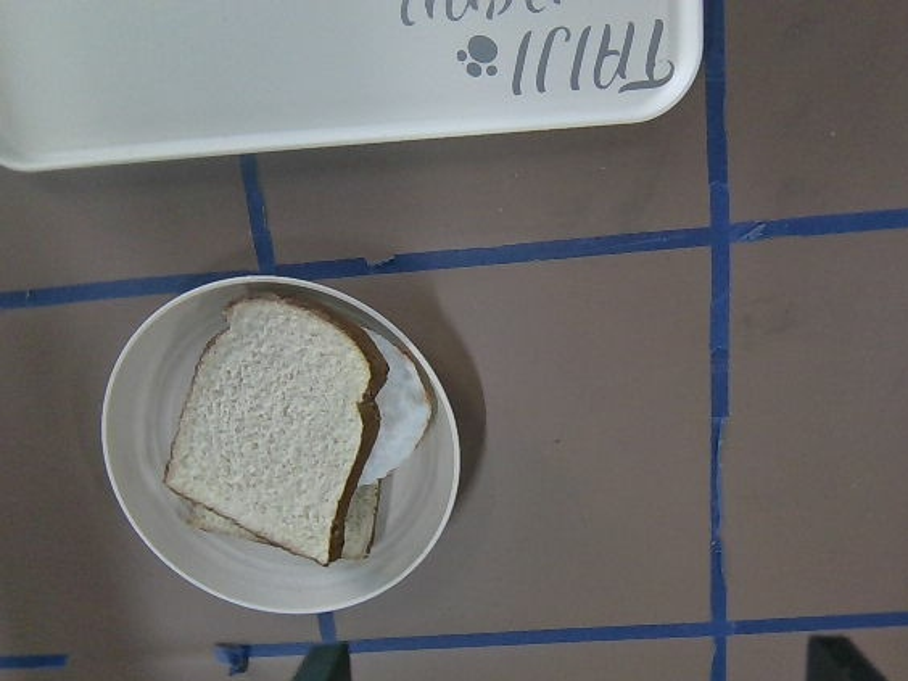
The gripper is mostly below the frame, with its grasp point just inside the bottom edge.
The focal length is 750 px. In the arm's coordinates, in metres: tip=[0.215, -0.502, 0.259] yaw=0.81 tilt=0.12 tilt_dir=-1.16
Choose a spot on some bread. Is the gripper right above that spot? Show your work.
Bread: pixel (277, 433)
Going straight down, the gripper lands at: (562, 385)
Offset right in the picture ≈ -0.148 m
Offset up in the picture ≈ -0.014 m
Picture right, in the arm's axes = (cos(yaw), sin(yaw)) = (cos(0.81), sin(0.81)) = (0.689, 0.724)
Picture up, in the arm's axes = (-sin(yaw), cos(yaw)) = (-0.724, 0.689)
Move = offset right × picture right + offset up × picture up = -0.148 × (0.689, 0.724) + (-0.014) × (-0.724, 0.689) = (-0.092, -0.117) m
Target = tip + move = (0.215, -0.502) + (-0.092, -0.117) = (0.123, -0.619) m
Length of the move = √((-0.092)² + (-0.117)²) = 0.149 m
Lined up (within 0.02 m)? 0.149 ≥ 0.02, so no
